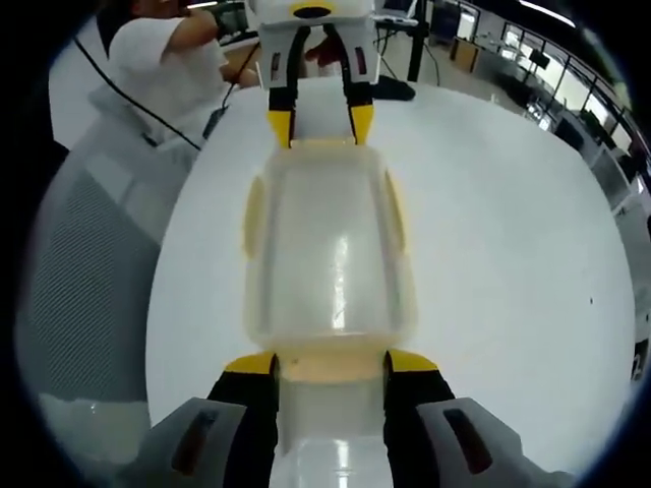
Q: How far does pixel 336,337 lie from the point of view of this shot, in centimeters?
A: I'd estimate 12.9 centimeters.
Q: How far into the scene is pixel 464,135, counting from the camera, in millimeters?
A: I'd say 253 millimeters.
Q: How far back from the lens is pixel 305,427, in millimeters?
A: 121 millimeters from the camera.
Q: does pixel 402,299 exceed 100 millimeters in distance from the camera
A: yes
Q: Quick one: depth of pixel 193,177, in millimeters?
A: 232 millimeters or so.
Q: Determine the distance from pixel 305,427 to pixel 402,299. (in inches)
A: Close to 4.9 inches.
